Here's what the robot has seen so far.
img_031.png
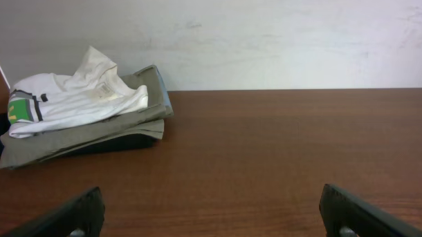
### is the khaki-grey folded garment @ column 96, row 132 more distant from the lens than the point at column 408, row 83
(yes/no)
No.

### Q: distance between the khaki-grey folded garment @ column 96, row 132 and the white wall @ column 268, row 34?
About 0.446 metres.

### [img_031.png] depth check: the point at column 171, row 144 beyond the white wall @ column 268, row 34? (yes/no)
No.

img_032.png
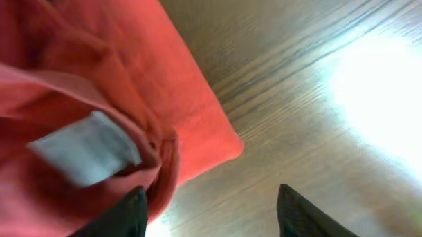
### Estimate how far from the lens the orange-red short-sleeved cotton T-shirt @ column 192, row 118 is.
About 0.150 metres.

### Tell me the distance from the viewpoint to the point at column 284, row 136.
About 0.200 metres.

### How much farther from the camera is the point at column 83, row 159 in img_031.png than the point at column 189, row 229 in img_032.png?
0.146 metres.

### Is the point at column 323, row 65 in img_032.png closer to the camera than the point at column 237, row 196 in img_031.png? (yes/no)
Yes.

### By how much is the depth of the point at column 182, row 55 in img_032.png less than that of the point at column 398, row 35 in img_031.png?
0.413 metres.

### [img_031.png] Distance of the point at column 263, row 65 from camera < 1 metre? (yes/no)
Yes.

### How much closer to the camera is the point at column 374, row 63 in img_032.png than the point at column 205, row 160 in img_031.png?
0.198 metres.

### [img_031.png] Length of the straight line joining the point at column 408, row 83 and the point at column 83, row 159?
About 0.828 metres.

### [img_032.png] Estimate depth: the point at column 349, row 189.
About 0.224 metres.

